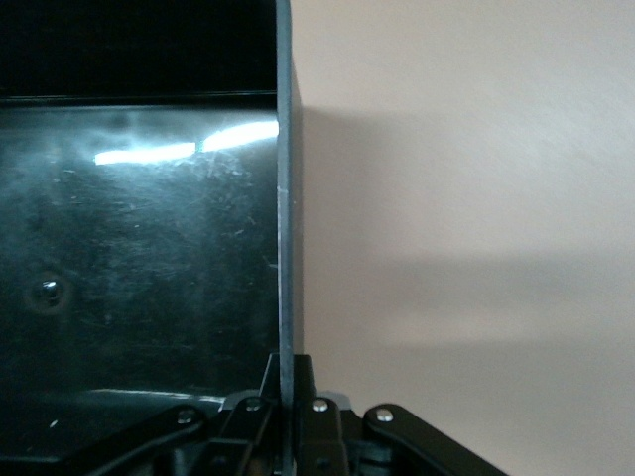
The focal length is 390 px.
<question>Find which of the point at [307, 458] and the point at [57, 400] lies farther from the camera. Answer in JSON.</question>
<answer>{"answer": "point at [57, 400]"}</answer>
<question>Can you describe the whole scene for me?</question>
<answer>A shiny black plastic container with scuffs and bright light reflections fills the left side of the view. A plain, pale beige surface with soft shadows takes up the right side. At the bottom, black gripper fingers with silver screws sit on either side of the container's wall.</answer>
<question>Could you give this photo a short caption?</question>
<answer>Gripper at a black bin's edge</answer>
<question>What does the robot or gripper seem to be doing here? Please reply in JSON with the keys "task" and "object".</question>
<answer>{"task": "gripping or about to grip the side wall of a container", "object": "black plastic container"}</answer>
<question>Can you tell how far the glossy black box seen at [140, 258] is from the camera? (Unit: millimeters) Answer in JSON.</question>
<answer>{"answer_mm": 223}</answer>
